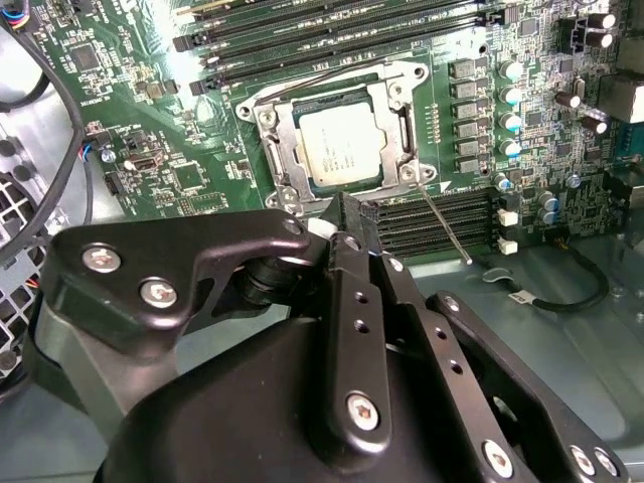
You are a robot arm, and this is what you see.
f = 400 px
Q: Tell me the distance from the camera to the spot at <145, 313>. (Unit: millimetres) Roughly is fine.
A: Approximately 65 mm.
Q: Pick the farther one: the spot at <496, 349> or the spot at <498, 176>.
A: The spot at <498, 176> is farther.
Q: Please compute the straight-line distance between the spot at <369, 43> and the spot at <145, 313>. (Unit: millimetres) Roughly is fine.
A: Straight line: 179 mm.
Q: Range to the spot at <182, 380>? (Unit: millimetres) Roughly is fine.
A: About 63 mm.
